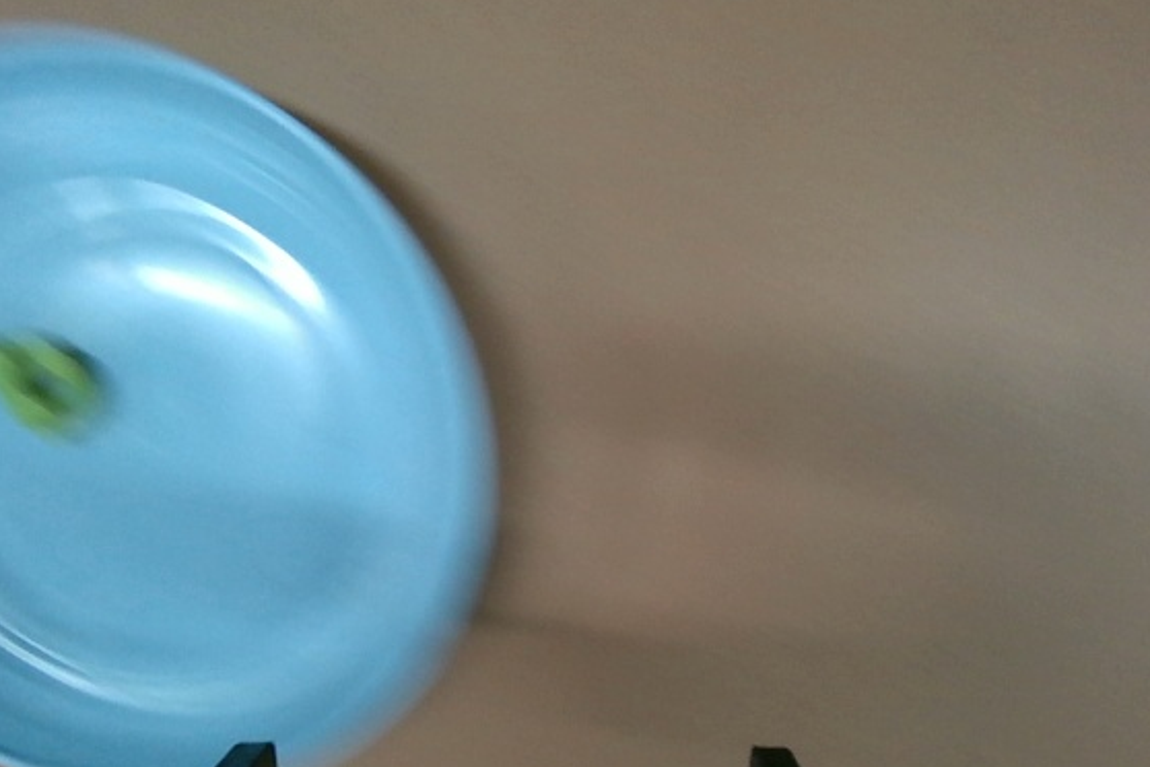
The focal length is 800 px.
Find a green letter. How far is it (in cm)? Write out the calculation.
Pixel: (36, 380)
Opposite edges: (6, 335), (82, 424)
Size in the image = √((82 - 6)² + (424 - 335)²) = 117 px
Real size ≈ 3.2 cm
Depth = focal length × real size / size in the image = 800 × 3.2 / 117 = 21.9 cm
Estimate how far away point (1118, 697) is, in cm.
24.1
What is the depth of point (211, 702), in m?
0.236
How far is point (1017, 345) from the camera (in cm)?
21.7
